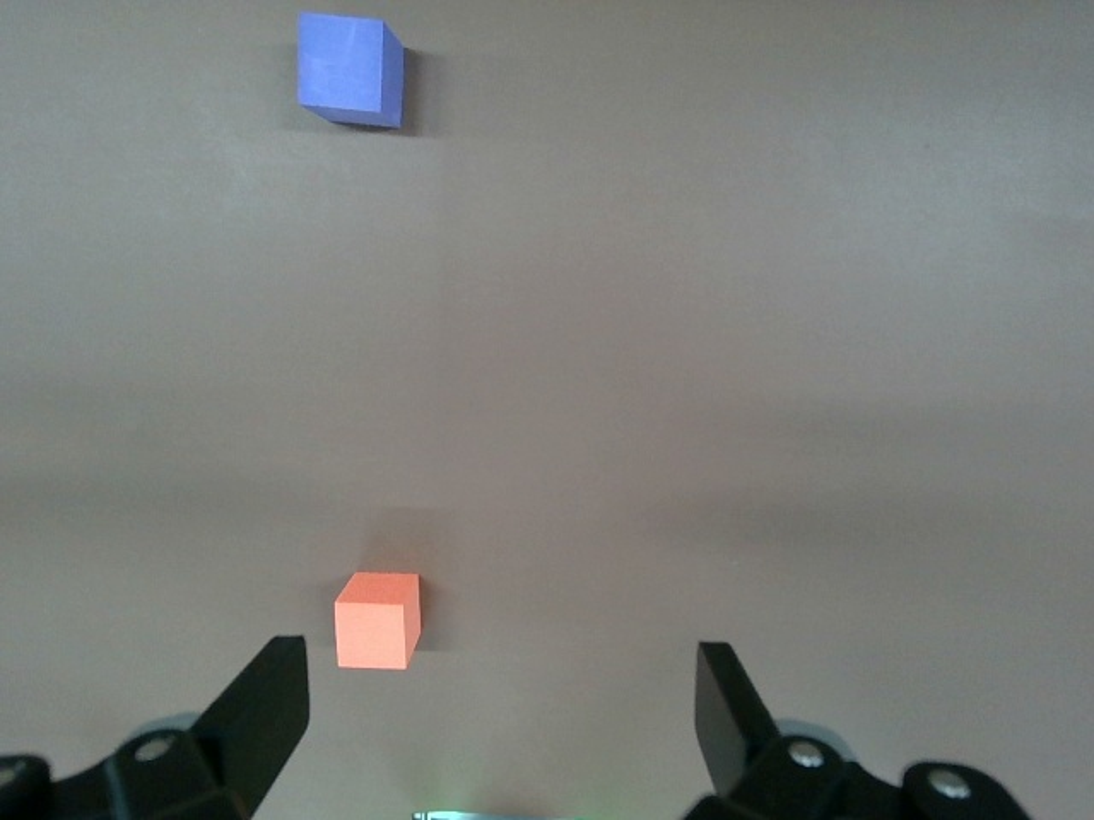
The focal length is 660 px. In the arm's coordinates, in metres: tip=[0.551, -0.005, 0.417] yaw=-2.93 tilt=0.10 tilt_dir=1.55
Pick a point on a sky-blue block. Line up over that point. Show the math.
Sky-blue block: pixel (351, 55)
Going straight down, the gripper lands at: (544, 379)
Error right in the image ≈ -0.129 m
Error up in the image ≈ 0.242 m
Image right, in the arm's axes = (cos(yaw), sin(yaw)) = (cos(-2.93), sin(-2.93)) = (-0.978, -0.210)
Image up, in the arm's axes = (-sin(yaw), cos(yaw)) = (0.210, -0.978)
Move = error right × image right + error up × image up = -0.129 × (-0.978, -0.210) + 0.242 × (0.210, -0.978) = (0.177, -0.210) m
Goal = tip + move = (0.551, -0.005) + (0.177, -0.210) = (0.728, -0.215) m
Distance to move = √(0.177² + (-0.210)²) = 0.275 m
Lined up before moving (within 0.02 m)? 0.275 ≥ 0.02, so no
